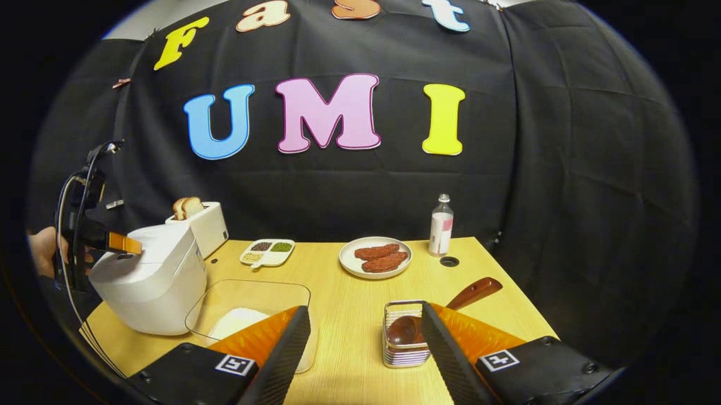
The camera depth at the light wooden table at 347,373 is twenty-six centimetres.
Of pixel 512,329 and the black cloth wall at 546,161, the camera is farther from the black cloth wall at 546,161.
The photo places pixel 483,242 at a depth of ninety-one centimetres.
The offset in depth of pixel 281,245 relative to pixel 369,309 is twenty-eight centimetres.
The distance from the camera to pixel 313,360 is twenty-eight centimetres.
